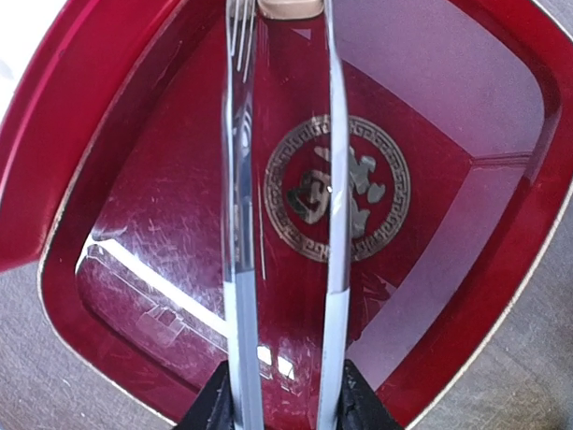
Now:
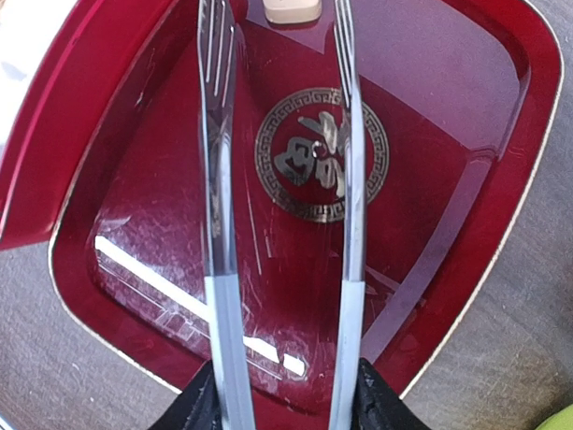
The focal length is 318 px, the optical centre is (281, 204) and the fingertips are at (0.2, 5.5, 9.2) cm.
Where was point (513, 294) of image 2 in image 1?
[517, 337]
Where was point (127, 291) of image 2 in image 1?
[121, 314]
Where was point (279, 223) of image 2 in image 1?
[287, 264]
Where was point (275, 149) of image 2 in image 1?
[287, 181]
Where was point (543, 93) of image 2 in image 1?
out of view
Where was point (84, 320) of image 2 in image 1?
[75, 346]
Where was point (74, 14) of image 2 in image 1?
[69, 8]
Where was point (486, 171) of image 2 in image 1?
[507, 199]
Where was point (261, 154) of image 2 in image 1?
[271, 186]
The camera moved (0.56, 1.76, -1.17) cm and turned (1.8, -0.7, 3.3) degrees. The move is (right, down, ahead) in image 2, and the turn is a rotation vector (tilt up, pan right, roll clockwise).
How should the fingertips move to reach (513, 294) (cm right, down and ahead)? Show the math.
In image 1: (517, 337)
Lens distortion: too large to triangulate
Estimated depth ≈ 12.7 cm
Right of the camera ≈ 11.8 cm
Down from the camera ≈ 4.6 cm
Offset = (right, down, depth) − fingertips = (11.8, 4.6, 12.7) − (0.2, 5.5, 9.2) = (11.6, -0.9, 3.5) cm
Between the fingers? no
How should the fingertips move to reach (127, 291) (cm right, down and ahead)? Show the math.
In image 1: (121, 314)
Lens distortion: too large to triangulate
Estimated depth ≈ 13.5 cm
Right of the camera ≈ -7.3 cm
Down from the camera ≈ 4.1 cm
Offset = (right, down, depth) − fingertips = (-7.3, 4.1, 13.5) − (0.2, 5.5, 9.2) = (-7.5, -1.4, 4.3) cm
Between the fingers? no
